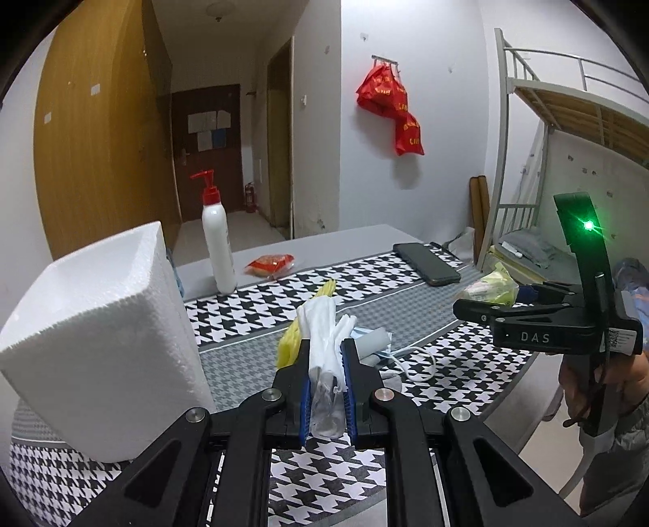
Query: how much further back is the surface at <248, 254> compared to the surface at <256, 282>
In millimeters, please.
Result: The surface at <248, 254> is farther from the camera than the surface at <256, 282> by 102 mm.
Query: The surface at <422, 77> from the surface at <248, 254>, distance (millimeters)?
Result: Taking depth into account, the surface at <422, 77> and the surface at <248, 254> are 1717 mm apart.
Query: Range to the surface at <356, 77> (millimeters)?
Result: Relative to the camera, the surface at <356, 77> sits at a depth of 1062 mm.
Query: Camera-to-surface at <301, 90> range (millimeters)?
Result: From the lens, the surface at <301, 90> is about 1481 mm away.
